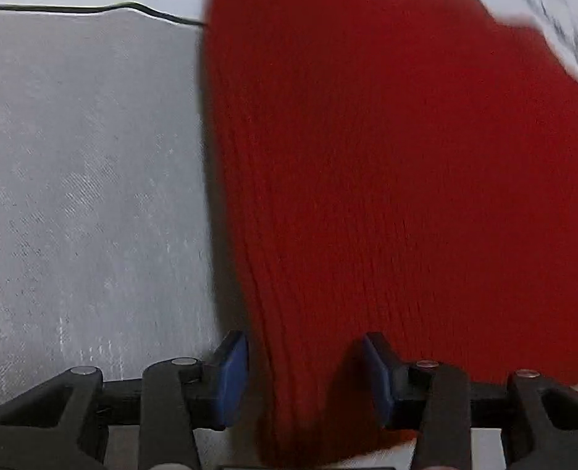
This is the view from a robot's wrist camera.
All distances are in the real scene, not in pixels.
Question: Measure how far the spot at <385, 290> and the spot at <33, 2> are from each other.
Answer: 24.2 centimetres.

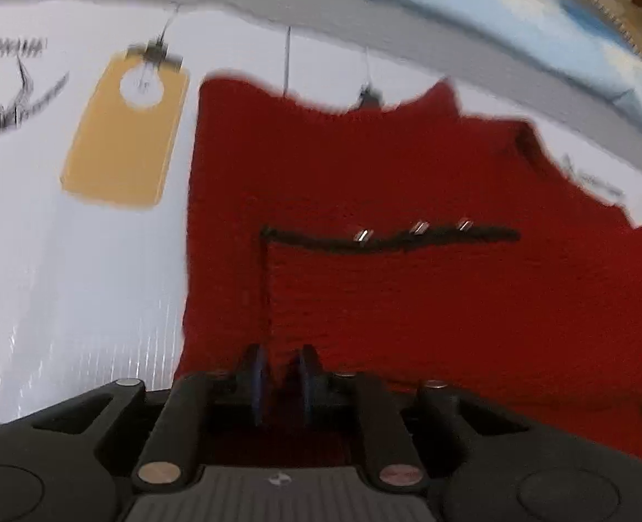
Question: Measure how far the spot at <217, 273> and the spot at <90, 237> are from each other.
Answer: 7.4 centimetres.

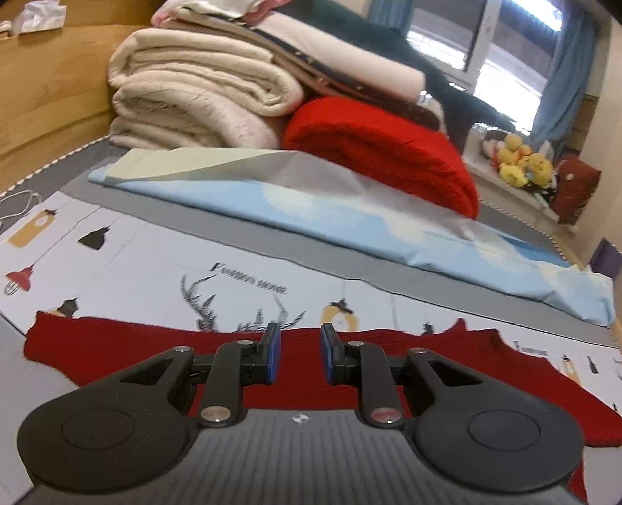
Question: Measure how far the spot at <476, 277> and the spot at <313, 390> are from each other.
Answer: 51.6 centimetres.

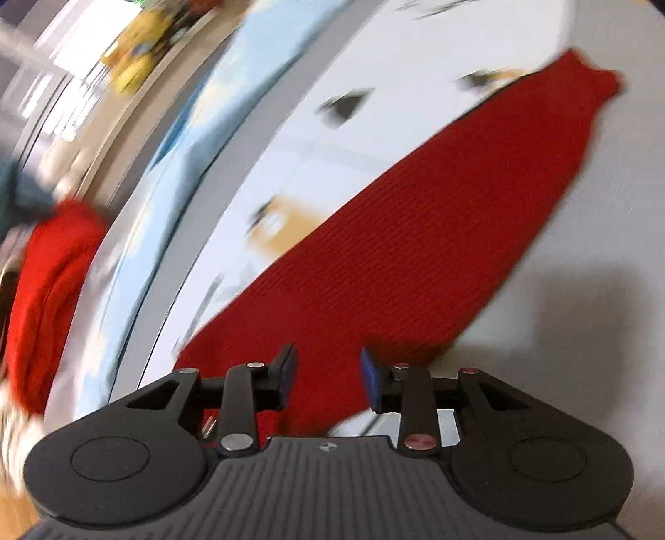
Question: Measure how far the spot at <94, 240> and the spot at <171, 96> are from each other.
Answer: 63.6 centimetres.

